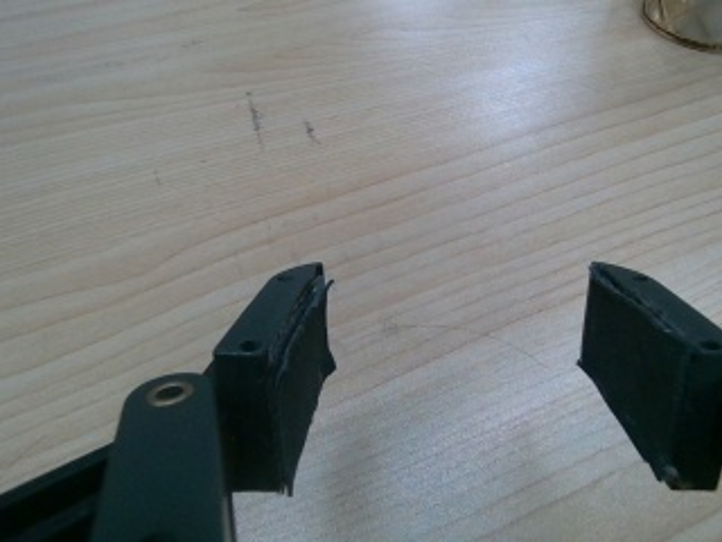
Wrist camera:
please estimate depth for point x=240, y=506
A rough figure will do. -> 0.13 m
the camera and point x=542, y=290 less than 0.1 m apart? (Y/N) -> N
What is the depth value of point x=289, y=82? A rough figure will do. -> 0.23 m
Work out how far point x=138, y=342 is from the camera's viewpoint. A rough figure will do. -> 0.16 m
